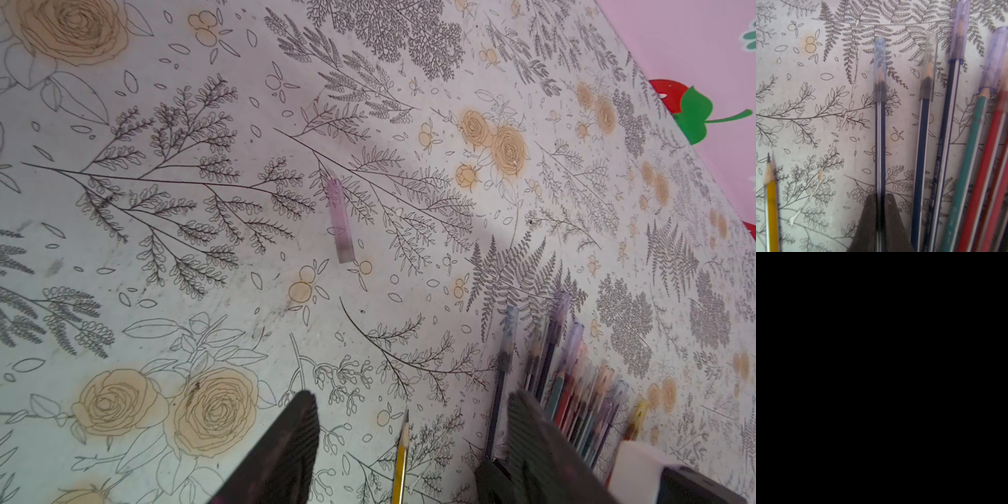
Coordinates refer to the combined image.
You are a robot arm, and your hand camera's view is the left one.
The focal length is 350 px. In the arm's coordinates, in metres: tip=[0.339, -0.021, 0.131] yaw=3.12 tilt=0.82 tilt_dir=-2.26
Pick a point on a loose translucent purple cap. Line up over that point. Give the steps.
Loose translucent purple cap: pixel (340, 221)
Going straight down, the gripper lands at: (300, 331)
Offset right in the image ≈ 0.021 m
Offset up in the image ≈ 0.058 m
Image right, in the arm's axes = (cos(yaw), sin(yaw)) = (cos(3.12), sin(3.12)) = (-1.000, 0.022)
Image up, in the arm's axes = (-sin(yaw), cos(yaw)) = (-0.022, -1.000)
Move = offset right × image right + offset up × image up = 0.021 × (-1.000, 0.022) + 0.058 × (-0.022, -1.000) = (-0.022, -0.058) m
Goal = tip + move = (0.339, -0.021) + (-0.022, -0.058) = (0.317, -0.079) m
Distance to move = √((-0.022)² + (-0.058)²) = 0.062 m
Lined up already (within 0.02 m)? 0.062 ≥ 0.02, so no
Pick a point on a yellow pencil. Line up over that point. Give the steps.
Yellow pencil: pixel (400, 467)
Going straight down, the gripper lands at: (300, 331)
Offset right in the image ≈ 0.065 m
Offset up in the image ≈ -0.085 m
Image right, in the arm's axes = (cos(yaw), sin(yaw)) = (cos(3.12), sin(3.12)) = (-1.000, 0.022)
Image up, in the arm's axes = (-sin(yaw), cos(yaw)) = (-0.022, -1.000)
Move = offset right × image right + offset up × image up = 0.065 × (-1.000, 0.022) + (-0.085) × (-0.022, -1.000) = (-0.063, 0.086) m
Goal = tip + move = (0.339, -0.021) + (-0.063, 0.086) = (0.276, 0.065) m
Distance to move = √((-0.063)² + 0.086²) = 0.107 m
Lined up already (within 0.02 m)? 0.107 ≥ 0.02, so no
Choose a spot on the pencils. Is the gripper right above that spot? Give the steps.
Pencils: pixel (577, 389)
Going straight down, the gripper lands at: (300, 331)
Offset right in the image ≈ 0.248 m
Offset up in the image ≈ -0.074 m
Image right, in the arm's axes = (cos(yaw), sin(yaw)) = (cos(3.12), sin(3.12)) = (-1.000, 0.022)
Image up, in the arm's axes = (-sin(yaw), cos(yaw)) = (-0.022, -1.000)
Move = offset right × image right + offset up × image up = 0.248 × (-1.000, 0.022) + (-0.074) × (-0.022, -1.000) = (-0.246, 0.079) m
Goal = tip + move = (0.339, -0.021) + (-0.246, 0.079) = (0.093, 0.058) m
Distance to move = √((-0.246)² + 0.079²) = 0.258 m
Lined up (within 0.02 m)? 0.258 ≥ 0.02, so no
